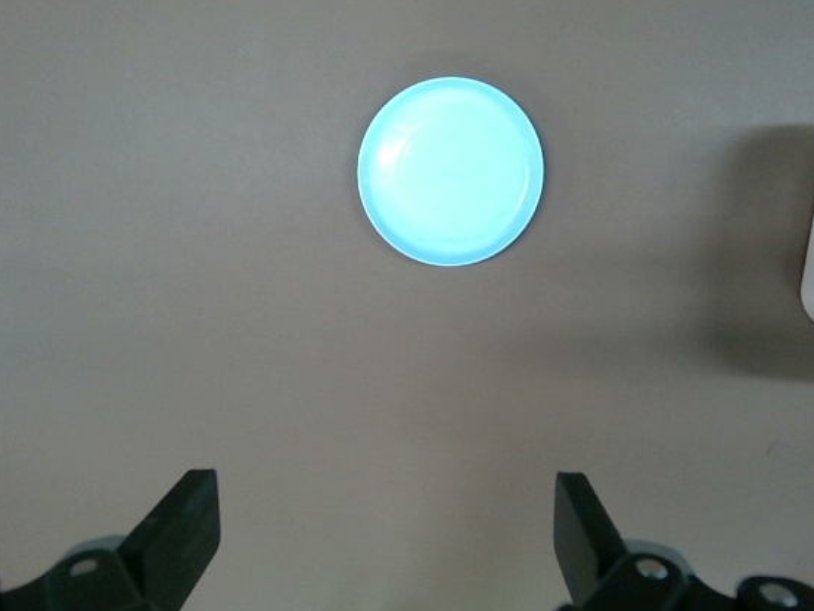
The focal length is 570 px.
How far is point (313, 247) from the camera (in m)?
0.61
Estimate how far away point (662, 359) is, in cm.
60.4
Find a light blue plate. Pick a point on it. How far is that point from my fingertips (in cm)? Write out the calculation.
Where the fingertips would meet: pixel (386, 504), depth ≈ 16.4 cm
Light blue plate: pixel (451, 170), depth ≈ 58.1 cm
Forward = object depth - fingertip depth = 58.1 - 16.4 = 41.7 cm
Right of the fingertips ≈ 4.1 cm
Down from the fingertips ≈ -18.2 cm
Total distance = sqrt(forward^2 + right^2 + down^2) = sqrt(41.7^2 + 4.1^2 + (-18.2)^2) = 45.7 cm
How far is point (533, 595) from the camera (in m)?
0.66
